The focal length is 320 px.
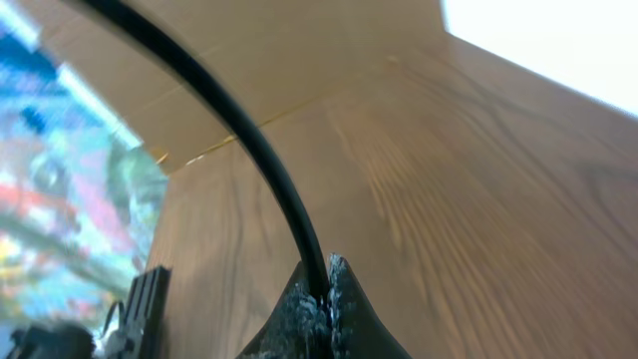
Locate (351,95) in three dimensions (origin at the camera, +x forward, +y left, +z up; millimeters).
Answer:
(767, -84, 196)

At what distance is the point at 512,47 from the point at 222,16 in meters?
0.575

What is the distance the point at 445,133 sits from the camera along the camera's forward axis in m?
0.545

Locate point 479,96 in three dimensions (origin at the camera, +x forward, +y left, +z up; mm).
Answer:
(576, -294, 146)

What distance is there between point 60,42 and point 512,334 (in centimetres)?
90.7

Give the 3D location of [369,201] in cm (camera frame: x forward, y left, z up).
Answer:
(50.6, -8.3, -3.7)

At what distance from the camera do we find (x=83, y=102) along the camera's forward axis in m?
0.742

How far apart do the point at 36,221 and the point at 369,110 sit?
3.200 ft

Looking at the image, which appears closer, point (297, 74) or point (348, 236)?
point (348, 236)

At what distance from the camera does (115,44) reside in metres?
0.680

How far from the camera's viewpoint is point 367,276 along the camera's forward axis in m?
0.416

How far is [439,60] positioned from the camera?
719 millimetres

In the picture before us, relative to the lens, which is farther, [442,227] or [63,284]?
[63,284]

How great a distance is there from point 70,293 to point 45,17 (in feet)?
2.989

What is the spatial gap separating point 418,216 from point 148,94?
66.8 centimetres

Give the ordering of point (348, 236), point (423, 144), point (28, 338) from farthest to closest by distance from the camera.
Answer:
point (423, 144) → point (348, 236) → point (28, 338)

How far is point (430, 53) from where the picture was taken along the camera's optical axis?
0.755 meters

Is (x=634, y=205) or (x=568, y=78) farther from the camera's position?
(x=568, y=78)

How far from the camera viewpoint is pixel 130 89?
742 millimetres

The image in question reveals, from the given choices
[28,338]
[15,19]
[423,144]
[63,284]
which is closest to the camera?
[28,338]

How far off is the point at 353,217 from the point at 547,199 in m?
0.250

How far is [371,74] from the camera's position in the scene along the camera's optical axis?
79.9cm

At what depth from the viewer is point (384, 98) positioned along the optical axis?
0.696 meters
